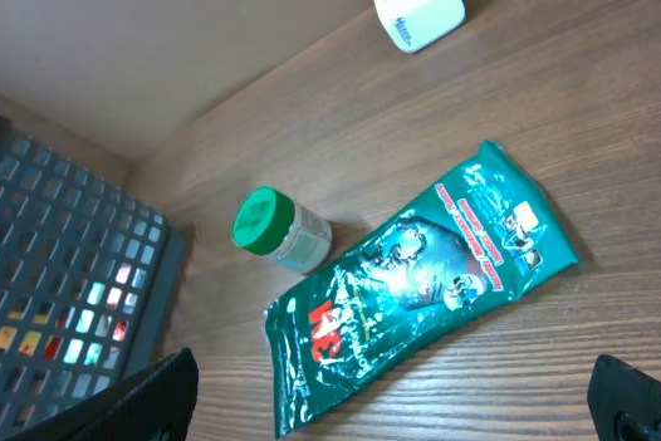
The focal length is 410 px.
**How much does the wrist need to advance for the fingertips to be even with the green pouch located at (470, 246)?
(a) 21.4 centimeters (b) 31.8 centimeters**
(a) 21.4 centimeters

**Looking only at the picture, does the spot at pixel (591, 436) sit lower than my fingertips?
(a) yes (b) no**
(a) yes

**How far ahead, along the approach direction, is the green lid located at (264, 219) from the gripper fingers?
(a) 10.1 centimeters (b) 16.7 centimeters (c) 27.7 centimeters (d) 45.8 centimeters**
(c) 27.7 centimeters

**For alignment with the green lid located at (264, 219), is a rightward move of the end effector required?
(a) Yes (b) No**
(b) No

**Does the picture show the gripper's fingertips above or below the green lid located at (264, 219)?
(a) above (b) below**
(b) below

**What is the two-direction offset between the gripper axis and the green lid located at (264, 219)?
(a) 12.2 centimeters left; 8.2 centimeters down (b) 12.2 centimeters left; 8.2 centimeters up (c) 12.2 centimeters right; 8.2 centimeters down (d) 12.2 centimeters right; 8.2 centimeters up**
(a) 12.2 centimeters left; 8.2 centimeters down

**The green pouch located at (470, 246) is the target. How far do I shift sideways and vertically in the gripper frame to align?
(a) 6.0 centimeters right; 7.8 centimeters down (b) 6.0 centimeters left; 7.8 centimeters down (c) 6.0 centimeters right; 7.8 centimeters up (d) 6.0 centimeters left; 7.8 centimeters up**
(a) 6.0 centimeters right; 7.8 centimeters down

